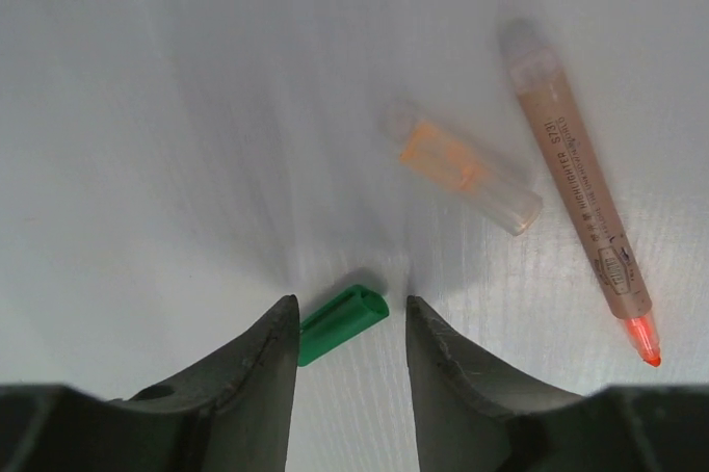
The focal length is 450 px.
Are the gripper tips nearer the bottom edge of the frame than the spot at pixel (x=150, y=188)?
Yes.
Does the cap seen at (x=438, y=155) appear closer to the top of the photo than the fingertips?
Yes.
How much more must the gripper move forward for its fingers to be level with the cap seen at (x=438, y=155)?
0.013m.
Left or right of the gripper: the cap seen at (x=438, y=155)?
right
